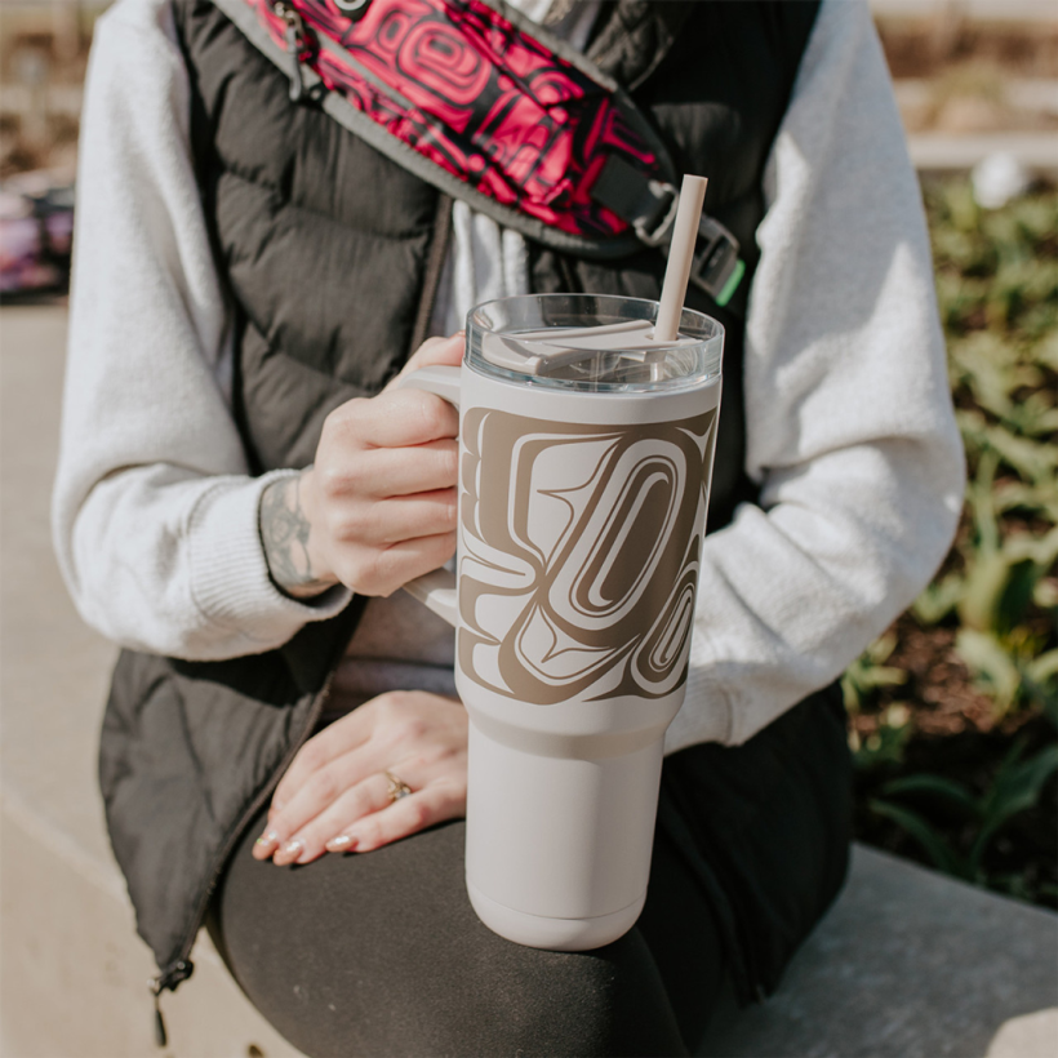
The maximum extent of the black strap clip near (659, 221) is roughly 8.8 centimetres.
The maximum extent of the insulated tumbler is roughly 24.3 centimetres.
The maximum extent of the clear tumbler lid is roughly 9.5 centimetres.
